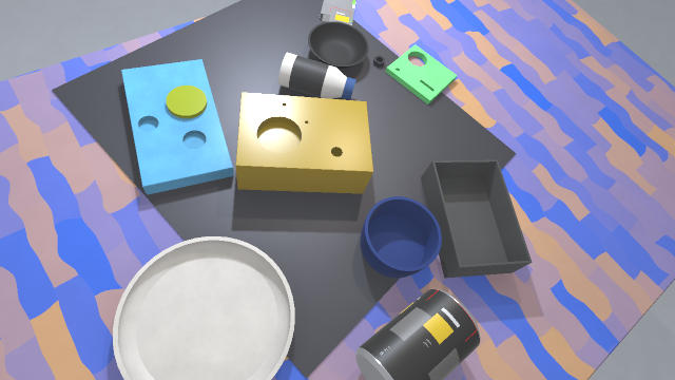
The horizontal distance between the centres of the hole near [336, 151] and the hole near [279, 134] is 0.070m.
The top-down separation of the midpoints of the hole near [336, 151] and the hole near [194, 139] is 0.172m.
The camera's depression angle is 61 degrees.
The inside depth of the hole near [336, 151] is 0.014m.
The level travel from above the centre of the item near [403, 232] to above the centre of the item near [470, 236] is 0.105m.
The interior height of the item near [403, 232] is 0.038m.
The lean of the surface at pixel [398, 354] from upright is 71 degrees.
